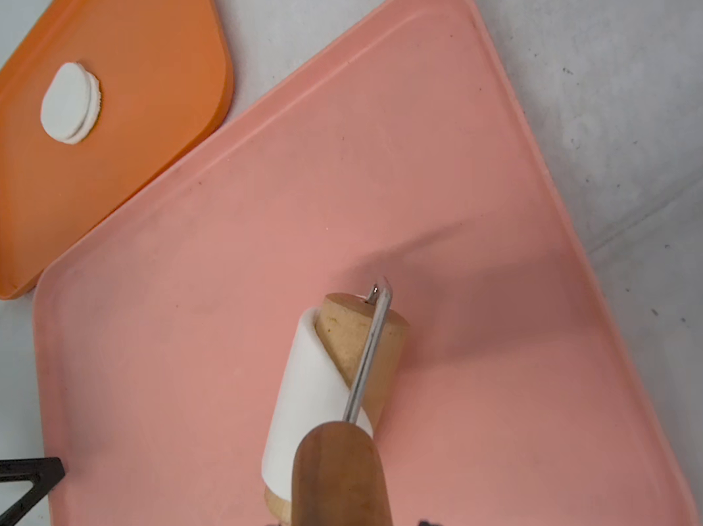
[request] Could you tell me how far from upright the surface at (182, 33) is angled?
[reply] Roughly 89°
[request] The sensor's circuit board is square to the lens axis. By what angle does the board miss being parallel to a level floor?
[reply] Roughly 31°
